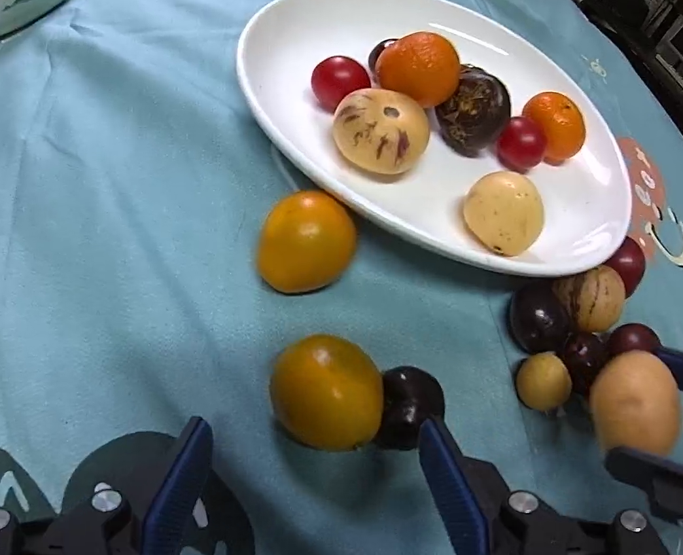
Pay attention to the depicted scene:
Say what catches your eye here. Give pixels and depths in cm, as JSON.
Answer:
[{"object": "yellow-orange fruit", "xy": [325, 391], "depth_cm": 12.1}]

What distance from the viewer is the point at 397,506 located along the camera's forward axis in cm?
13.6

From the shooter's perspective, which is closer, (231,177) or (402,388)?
(402,388)

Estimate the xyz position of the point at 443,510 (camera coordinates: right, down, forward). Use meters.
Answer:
(0.027, 0.058, 0.088)

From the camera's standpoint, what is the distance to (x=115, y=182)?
0.557 ft

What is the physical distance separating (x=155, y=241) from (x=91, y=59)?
16.4cm

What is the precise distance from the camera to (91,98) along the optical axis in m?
0.19

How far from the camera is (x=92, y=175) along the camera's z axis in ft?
0.55

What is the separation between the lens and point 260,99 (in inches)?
6.63

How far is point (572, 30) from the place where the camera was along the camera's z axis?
0.39 metres

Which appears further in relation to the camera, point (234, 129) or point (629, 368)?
point (234, 129)

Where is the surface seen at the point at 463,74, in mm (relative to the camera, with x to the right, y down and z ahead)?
(68, -113, 196)

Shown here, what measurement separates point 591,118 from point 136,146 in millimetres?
303

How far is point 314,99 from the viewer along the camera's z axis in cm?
21.1

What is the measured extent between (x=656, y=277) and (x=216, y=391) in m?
0.30

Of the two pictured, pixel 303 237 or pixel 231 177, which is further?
pixel 231 177

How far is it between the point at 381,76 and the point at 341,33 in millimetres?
90

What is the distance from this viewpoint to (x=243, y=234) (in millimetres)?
173
